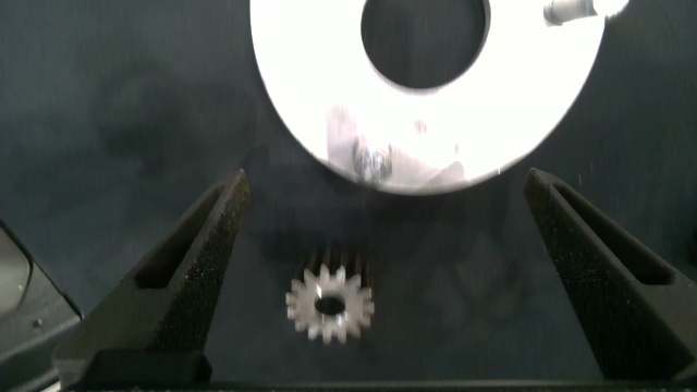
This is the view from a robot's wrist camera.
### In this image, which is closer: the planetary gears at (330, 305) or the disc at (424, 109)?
the disc

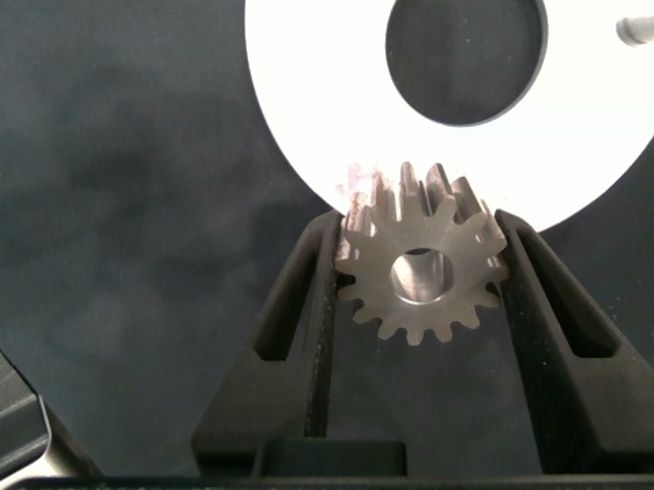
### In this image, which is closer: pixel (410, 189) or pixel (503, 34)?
pixel (410, 189)

